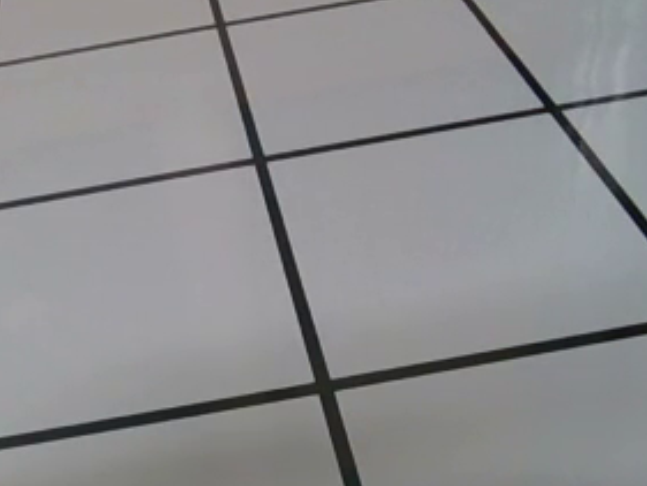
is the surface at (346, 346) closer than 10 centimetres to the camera No
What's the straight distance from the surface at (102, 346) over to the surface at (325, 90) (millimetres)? 138 millimetres
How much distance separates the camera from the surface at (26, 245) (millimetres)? 275 millimetres
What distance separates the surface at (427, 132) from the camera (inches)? 12.2 inches
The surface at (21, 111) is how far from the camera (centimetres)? 33.6 centimetres
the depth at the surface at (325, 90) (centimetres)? 33.3 centimetres
